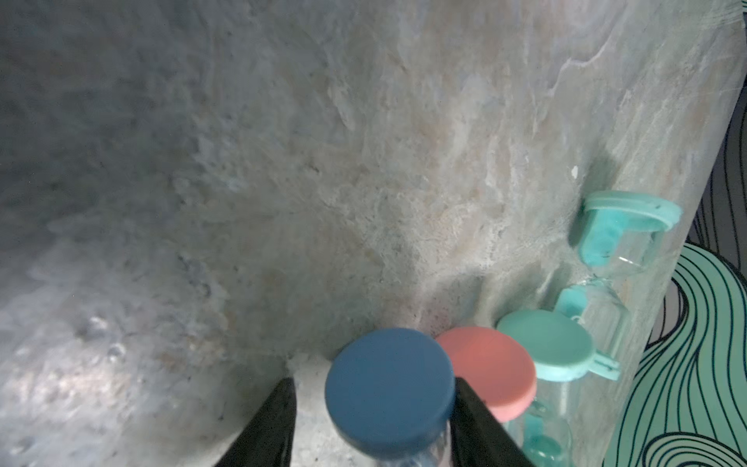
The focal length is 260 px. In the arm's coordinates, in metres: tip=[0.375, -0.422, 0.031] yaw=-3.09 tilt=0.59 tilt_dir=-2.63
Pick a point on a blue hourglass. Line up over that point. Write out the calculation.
Blue hourglass: at (390, 387)
Going straight down, the gripper lands at: (368, 386)
Gap right in the picture ≈ 0.000 m
Gap up in the picture ≈ 0.010 m
Picture right, in the arm's axes = (cos(yaw), sin(yaw)) = (cos(-3.09), sin(-3.09)) = (-0.999, -0.052)
Picture up, in the arm's axes = (-sin(yaw), cos(yaw)) = (0.052, -0.999)
Move = gap right · picture right + gap up · picture up = 0.000 · (-0.999, -0.052) + 0.010 · (0.052, -0.999) = (0.001, -0.010) m
Goal = tip + move = (0.375, -0.422) + (0.001, -0.010) = (0.376, -0.432) m
Length of the move = √(0.001² + (-0.010)²) = 0.010 m
Lined up already (within 0.02 m)? 0.010 < 0.02, so yes
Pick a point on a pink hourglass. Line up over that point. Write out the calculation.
Pink hourglass: at (491, 364)
Going straight down, the gripper lands at: (368, 386)
Gap right in the picture ≈ 0.054 m
Gap up in the picture ≈ -0.005 m (as if seen from straight overhead; perspective puts the point's pixel above the landing spot)
Picture right, in the arm's axes = (cos(yaw), sin(yaw)) = (cos(-3.09), sin(-3.09)) = (-0.999, -0.052)
Picture up, in the arm's axes = (-sin(yaw), cos(yaw)) = (0.052, -0.999)
Move = gap right · picture right + gap up · picture up = 0.054 · (-0.999, -0.052) + (-0.005) · (0.052, -0.999) = (-0.054, 0.002) m
Goal = tip + move = (0.375, -0.422) + (-0.054, 0.002) = (0.321, -0.420) m
Length of the move = √((-0.054)² + 0.002²) = 0.054 m
Lined up already (within 0.02 m)? 0.054 ≥ 0.02, so no
